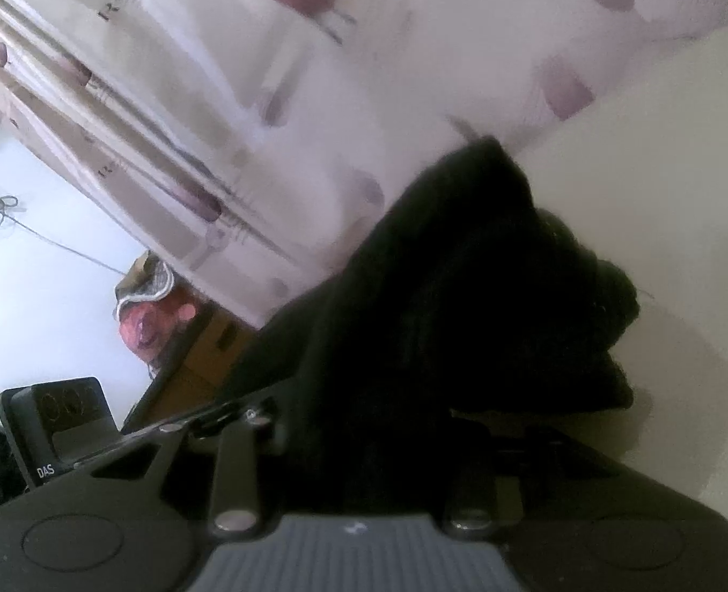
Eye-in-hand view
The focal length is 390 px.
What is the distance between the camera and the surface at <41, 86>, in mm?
774

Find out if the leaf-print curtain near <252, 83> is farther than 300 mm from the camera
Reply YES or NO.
YES

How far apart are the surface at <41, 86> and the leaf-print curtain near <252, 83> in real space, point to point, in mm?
850

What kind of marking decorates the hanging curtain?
The pale curtain has scattered purplish, leaf- or petal-like shapes and some small letters.

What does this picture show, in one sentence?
A black gripper is close to a bunched piece of dark fabric on a pale surface, with a patterned curtain behind it.

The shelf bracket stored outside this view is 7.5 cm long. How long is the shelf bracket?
7.5 cm

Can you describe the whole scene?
The tilted view shows dark fabric bunched up at a black gripper, over a smooth beige surface. A pale curtain with purplish markings hangs behind it. On the left are a pale blue-white wall, a brown wooden piece of furniture and a reddish-pink item near its top.

